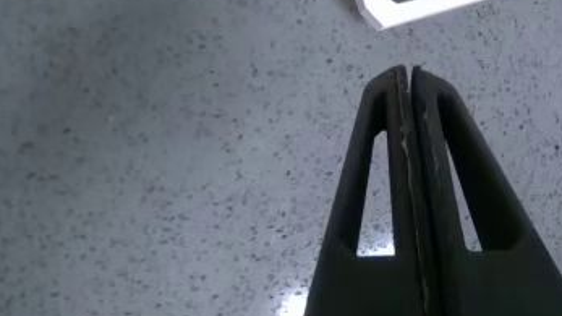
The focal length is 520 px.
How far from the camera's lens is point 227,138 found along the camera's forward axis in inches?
13.21

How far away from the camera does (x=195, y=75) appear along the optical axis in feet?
1.092

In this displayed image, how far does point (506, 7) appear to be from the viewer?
34.2 cm

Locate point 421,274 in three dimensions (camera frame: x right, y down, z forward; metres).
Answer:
(0.022, 0.018, 0.080)

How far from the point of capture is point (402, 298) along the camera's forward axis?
76 mm

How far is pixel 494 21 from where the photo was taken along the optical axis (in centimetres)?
34.2

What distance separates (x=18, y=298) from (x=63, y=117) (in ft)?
0.349

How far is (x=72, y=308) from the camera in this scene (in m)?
0.335

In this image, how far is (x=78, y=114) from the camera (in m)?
0.330

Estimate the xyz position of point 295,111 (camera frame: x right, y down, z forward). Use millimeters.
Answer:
(10, -30, 337)

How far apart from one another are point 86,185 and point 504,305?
29.8cm

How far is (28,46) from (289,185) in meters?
0.174

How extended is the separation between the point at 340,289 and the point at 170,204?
26.7 cm

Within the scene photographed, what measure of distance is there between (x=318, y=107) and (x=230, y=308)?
5.34 inches

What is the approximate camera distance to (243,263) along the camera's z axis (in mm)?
340

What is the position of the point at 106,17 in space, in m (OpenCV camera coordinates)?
(-0.104, -0.086, 0.328)

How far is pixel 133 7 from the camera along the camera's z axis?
32.9cm
